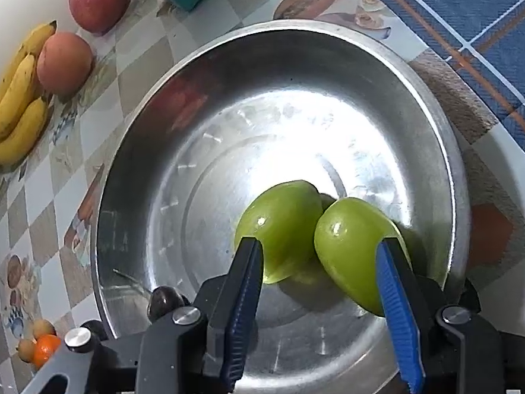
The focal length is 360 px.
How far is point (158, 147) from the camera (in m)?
0.243
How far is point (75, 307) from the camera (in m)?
0.249
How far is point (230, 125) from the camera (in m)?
0.237
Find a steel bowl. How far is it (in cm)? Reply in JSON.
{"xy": [272, 103], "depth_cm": 22.8}
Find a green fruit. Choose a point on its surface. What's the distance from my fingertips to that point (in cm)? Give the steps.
Where the fingertips would meet: pixel (318, 255), depth ≈ 12.9 cm
Green fruit: pixel (282, 216), depth ≈ 16.3 cm
Forward = object depth − fingertip depth = 16.3 − 12.9 = 3.4 cm
Right of the fingertips ≈ -1.6 cm
Down from the fingertips ≈ -0.9 cm
Distance = √(forward² + right² + down²) = √(3.4² + (-1.6)² + (-0.9)²) = 3.9 cm
